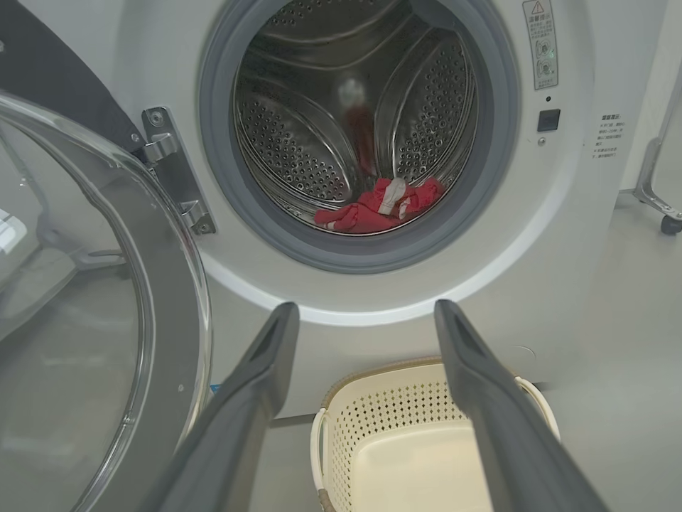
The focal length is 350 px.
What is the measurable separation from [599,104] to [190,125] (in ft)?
1.264

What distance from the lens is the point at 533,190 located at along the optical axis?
371mm

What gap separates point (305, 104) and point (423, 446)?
0.590m

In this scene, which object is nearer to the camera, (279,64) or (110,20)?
(110,20)

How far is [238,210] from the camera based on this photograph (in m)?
0.383

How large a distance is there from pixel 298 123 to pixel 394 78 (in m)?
0.186

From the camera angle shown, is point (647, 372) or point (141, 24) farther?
point (647, 372)

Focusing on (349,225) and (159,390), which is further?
(349,225)

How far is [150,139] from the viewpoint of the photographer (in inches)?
13.03

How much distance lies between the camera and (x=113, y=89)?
0.298 metres

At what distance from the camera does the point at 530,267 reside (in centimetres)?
41.0

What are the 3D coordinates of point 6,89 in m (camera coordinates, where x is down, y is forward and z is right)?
(-0.093, 0.194, -0.187)

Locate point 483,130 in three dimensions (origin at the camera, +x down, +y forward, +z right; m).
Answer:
(-0.129, 0.352, 0.147)

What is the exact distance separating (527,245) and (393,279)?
161mm

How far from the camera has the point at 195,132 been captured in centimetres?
34.0

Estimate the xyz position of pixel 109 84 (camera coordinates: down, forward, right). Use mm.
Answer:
(-143, 294, -193)

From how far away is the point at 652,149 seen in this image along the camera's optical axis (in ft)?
2.931

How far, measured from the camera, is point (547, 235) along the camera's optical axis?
384mm

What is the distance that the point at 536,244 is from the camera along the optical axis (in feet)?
1.285

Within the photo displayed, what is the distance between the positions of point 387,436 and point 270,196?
39.0cm

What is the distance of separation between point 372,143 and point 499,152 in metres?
0.335

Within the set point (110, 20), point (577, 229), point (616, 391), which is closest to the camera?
point (110, 20)

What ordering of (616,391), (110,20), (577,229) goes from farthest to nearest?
(616,391), (577,229), (110,20)
